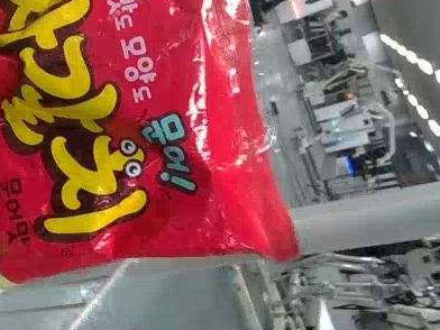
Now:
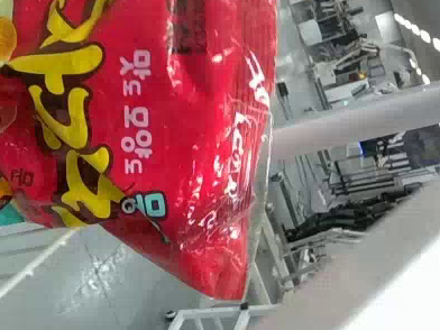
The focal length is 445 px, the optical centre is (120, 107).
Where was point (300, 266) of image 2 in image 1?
[291, 291]
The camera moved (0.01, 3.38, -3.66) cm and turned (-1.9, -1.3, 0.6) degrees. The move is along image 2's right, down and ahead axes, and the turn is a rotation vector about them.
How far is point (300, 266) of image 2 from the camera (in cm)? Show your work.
In image 1: (291, 291)
Lens distortion: small
Without the rotation = (291, 291) rotated by (1.9, 1.3, -0.6) degrees = (302, 274)
Parallax in y = 274 - 266 = 8 px, too small to triangulate
Depth: about 330.8 cm
